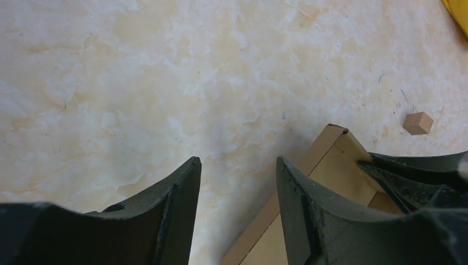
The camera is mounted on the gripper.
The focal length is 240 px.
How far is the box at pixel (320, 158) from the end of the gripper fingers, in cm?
The fingertips are 11.8 centimetres from the box at pixel (320, 158).
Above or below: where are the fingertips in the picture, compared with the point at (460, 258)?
The fingertips appear above the point at (460, 258) in the picture.
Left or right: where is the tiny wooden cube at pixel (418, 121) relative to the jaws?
It's right for the tiny wooden cube at pixel (418, 121).
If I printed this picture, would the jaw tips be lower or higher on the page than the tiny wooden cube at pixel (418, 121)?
In the picture, the jaw tips appear lower than the tiny wooden cube at pixel (418, 121).
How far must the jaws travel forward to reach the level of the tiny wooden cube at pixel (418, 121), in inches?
Roughly 6.3 inches.
